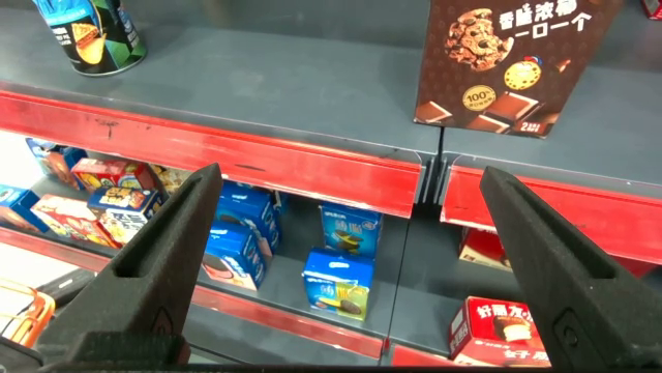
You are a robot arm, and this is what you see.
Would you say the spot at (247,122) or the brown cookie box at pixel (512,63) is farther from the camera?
The spot at (247,122)
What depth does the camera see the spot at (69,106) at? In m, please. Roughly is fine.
0.30 m
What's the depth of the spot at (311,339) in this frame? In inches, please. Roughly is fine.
24 in
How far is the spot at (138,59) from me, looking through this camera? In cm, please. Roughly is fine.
33 cm
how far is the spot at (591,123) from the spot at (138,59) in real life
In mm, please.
394 mm
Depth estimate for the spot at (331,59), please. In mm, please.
315 mm
